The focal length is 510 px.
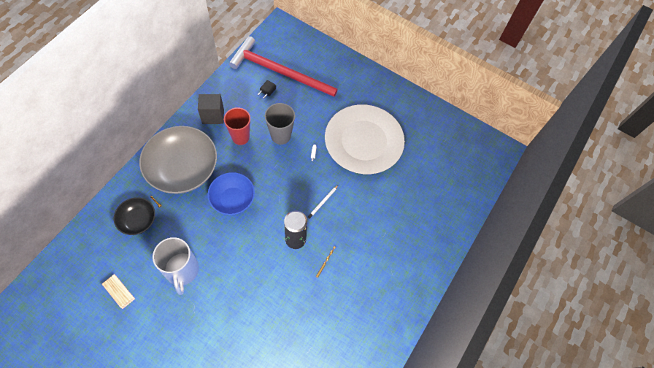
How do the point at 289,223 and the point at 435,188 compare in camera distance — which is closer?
the point at 289,223

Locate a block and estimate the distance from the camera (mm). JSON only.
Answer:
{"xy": [211, 109], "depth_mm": 1354}

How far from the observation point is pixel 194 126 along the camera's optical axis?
141.5 cm

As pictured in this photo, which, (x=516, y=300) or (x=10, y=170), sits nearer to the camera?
(x=10, y=170)

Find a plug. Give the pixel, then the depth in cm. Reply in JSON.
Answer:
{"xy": [267, 88], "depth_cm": 145.6}

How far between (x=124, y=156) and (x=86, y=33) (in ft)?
1.959

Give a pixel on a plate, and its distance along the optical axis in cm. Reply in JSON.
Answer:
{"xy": [364, 139], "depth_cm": 142.4}

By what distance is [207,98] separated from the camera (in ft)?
4.486

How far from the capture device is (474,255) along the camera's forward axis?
44.95 inches

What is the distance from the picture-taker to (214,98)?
1368 mm

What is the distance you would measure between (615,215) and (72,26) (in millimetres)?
2276

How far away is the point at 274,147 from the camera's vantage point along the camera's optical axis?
1401 mm

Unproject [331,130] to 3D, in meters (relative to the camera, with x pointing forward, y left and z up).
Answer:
(1.420, -0.013, 0.149)

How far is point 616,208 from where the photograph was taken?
7.481ft

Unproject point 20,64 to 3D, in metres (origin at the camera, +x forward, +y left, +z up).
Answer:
(2.474, 1.489, 0.579)

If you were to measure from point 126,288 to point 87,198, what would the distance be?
823 millimetres

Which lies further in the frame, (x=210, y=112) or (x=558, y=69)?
(x=558, y=69)

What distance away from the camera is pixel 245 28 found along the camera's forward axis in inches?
104.26

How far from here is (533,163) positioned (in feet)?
3.677

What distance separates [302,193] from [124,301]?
50.4 cm
